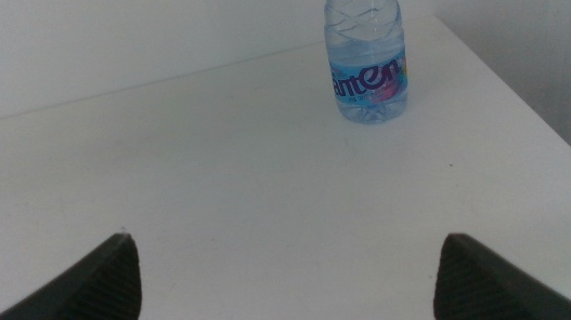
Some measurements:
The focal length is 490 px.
Q1. Robot, is the bottle at [367, 38] under 20 centimetres from your finger tips? (Y/N)
A1. N

